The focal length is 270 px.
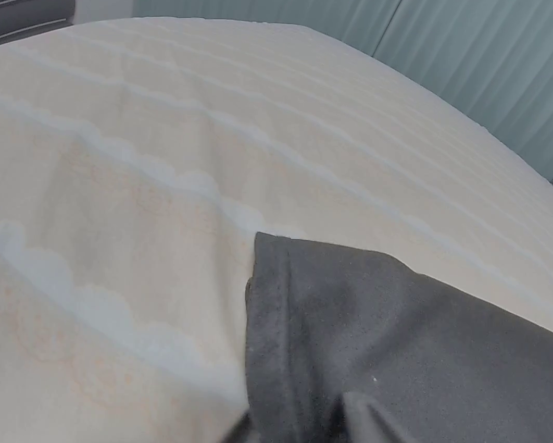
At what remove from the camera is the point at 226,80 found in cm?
27.0

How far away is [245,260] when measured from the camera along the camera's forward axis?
0.121 metres

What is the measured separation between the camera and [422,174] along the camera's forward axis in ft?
0.849

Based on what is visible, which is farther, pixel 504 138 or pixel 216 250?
pixel 504 138

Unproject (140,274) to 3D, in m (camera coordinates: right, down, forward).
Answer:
(-0.055, 0.020, 0.101)

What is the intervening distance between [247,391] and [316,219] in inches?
3.96

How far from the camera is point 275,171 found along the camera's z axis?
17.6 centimetres

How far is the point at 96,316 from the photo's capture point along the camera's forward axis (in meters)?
0.085

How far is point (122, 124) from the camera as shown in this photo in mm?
167

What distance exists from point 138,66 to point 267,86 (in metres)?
0.136

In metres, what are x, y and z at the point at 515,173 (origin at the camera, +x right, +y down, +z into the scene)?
(0.623, -0.152, 0.550)

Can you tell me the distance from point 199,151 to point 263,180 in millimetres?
45

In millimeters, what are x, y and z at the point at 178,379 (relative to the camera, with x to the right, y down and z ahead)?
(-34, 51, 79)

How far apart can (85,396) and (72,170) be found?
0.364 ft

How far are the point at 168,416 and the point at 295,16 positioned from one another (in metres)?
1.669

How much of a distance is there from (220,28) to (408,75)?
1.142 meters

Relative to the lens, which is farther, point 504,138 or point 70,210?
point 504,138

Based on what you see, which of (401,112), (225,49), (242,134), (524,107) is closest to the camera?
(242,134)

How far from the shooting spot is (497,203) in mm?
299

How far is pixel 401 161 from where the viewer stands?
0.861 ft

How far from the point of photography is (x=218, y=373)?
0.274ft

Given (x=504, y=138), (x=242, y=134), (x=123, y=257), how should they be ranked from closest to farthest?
(x=123, y=257), (x=242, y=134), (x=504, y=138)

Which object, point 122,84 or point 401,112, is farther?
point 401,112
